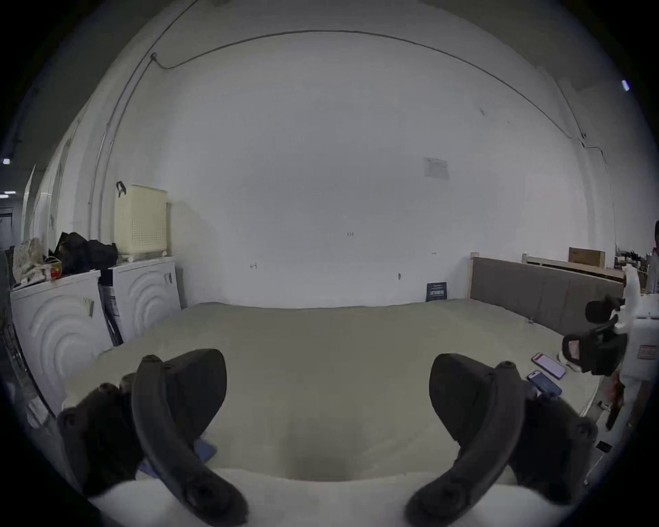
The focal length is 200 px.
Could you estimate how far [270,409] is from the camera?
0.381m

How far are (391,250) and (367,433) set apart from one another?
3.587 feet

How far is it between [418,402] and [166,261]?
4.934ft

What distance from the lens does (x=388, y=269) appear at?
4.144ft

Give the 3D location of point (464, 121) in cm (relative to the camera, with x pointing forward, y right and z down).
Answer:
(115.2, 120.9, -128.1)

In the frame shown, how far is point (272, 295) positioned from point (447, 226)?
133.6 centimetres

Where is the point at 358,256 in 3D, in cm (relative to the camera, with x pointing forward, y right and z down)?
(124.6, 18.4, -4.8)

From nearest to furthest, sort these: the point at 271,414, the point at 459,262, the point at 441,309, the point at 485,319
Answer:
1. the point at 271,414
2. the point at 485,319
3. the point at 441,309
4. the point at 459,262

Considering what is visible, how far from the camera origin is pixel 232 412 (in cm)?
34.7

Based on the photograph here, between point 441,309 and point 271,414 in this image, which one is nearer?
point 271,414

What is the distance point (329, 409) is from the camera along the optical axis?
1.291 ft

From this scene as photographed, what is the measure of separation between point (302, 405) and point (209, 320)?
30.13 inches

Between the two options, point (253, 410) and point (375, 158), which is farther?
point (375, 158)

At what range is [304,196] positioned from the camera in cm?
118.9

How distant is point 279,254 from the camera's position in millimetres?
1227

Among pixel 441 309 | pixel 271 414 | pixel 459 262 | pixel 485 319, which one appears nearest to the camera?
pixel 271 414

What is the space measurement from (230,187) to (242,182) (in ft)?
0.312

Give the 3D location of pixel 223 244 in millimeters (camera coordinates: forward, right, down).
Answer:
(1207, -732, -139)

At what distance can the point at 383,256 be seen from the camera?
125.3cm

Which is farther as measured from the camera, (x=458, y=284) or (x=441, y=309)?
(x=458, y=284)

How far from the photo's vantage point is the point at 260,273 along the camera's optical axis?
4.054 feet

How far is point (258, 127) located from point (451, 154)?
147.8 cm

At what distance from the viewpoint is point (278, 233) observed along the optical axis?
121.1 centimetres
